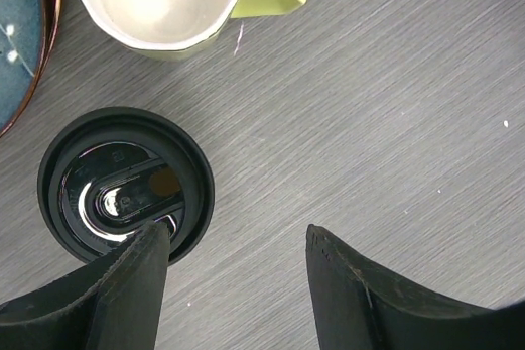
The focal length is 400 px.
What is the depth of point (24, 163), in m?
0.30
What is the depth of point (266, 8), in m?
0.24
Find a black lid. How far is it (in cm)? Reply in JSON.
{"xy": [121, 168], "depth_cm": 18.8}
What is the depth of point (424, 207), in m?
0.35
